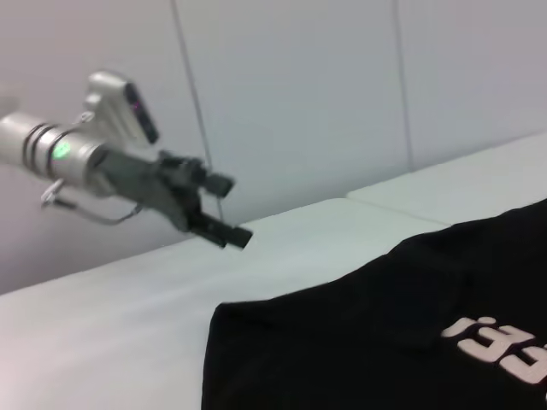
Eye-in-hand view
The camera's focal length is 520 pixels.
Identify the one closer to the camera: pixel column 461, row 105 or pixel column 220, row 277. Pixel column 220, row 277 is in front.
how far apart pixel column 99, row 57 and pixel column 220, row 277 Roughly 38.8 centimeters.
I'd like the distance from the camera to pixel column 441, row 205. The depth is 75.6 centimeters.
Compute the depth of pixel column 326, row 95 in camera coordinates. The depth is 91.6 centimeters.
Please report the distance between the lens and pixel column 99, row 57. Depth: 77.2 centimeters.
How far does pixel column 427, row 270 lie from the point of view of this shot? Its depth is about 51.9 centimeters.
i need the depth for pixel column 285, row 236 Looks like 74.3 centimeters.
